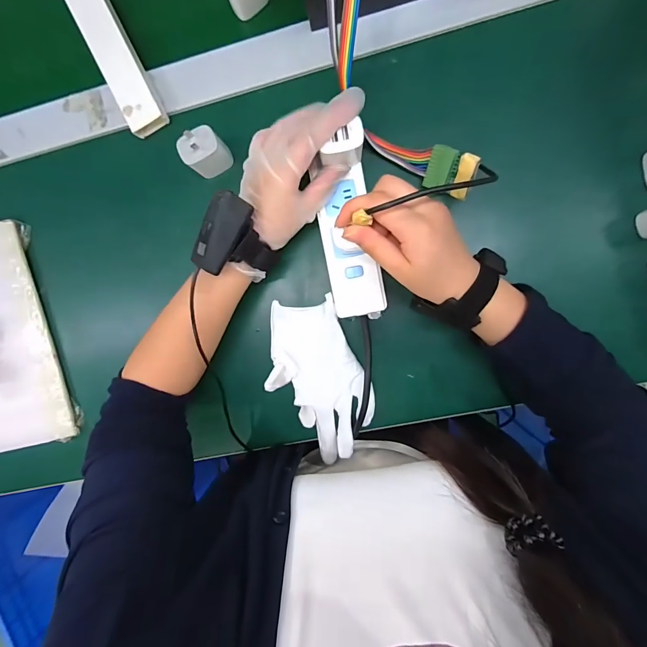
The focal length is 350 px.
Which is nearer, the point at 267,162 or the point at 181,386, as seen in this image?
the point at 267,162

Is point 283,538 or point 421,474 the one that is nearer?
point 283,538

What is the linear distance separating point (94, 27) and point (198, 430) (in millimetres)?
459

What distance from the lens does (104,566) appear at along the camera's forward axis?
0.218 meters

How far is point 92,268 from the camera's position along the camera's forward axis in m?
0.430

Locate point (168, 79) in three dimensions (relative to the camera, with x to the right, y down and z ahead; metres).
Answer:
(-0.176, -0.276, 0.391)

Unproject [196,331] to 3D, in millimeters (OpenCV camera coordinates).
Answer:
(-120, 7, 327)

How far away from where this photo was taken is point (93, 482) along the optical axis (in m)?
0.279

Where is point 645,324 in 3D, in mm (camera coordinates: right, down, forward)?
(336, 1, 362)

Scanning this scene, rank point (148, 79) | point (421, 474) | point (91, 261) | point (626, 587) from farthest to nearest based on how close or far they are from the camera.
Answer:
point (91, 261), point (148, 79), point (421, 474), point (626, 587)

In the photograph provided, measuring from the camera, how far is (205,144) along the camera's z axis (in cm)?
34.3

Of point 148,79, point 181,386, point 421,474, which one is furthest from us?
point 148,79

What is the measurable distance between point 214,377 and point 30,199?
0.990ft

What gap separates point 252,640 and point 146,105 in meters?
0.475

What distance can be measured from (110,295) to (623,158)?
0.601 meters

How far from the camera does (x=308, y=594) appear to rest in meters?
0.216

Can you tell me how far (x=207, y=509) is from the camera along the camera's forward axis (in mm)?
274

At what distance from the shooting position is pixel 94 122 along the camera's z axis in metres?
0.400

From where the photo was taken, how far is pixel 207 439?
1.410 feet

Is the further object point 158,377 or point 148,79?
point 148,79

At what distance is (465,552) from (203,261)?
0.300m

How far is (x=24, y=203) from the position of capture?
41.3cm

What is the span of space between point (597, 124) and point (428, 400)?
1.122 ft
